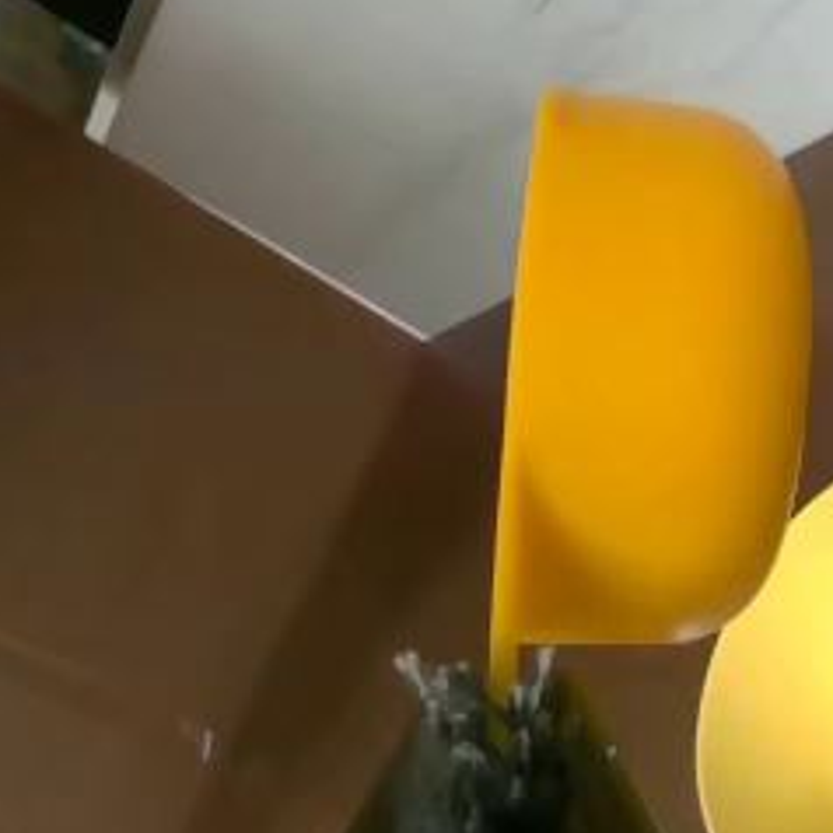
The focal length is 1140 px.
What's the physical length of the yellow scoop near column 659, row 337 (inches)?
Estimated 2.2 in.
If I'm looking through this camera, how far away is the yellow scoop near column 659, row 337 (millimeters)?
Depth: 105 mm.
